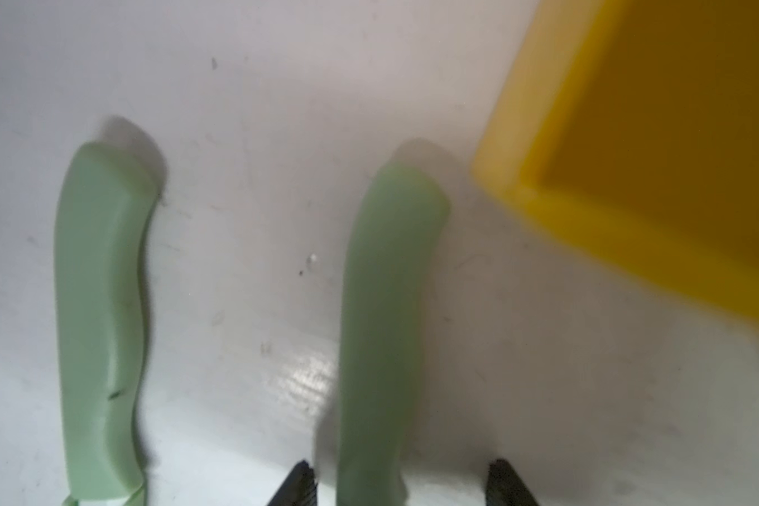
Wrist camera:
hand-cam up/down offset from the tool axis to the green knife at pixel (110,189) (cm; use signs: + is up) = +6
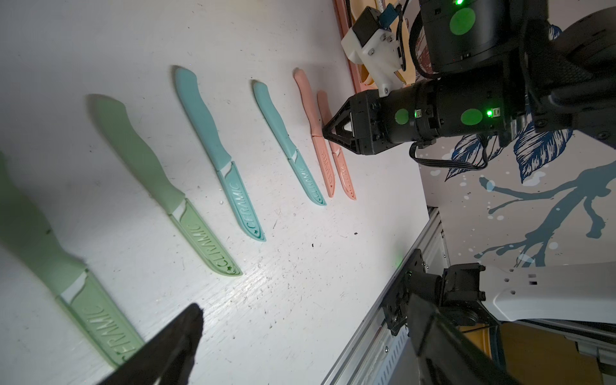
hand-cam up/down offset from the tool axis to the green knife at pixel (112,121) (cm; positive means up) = +6
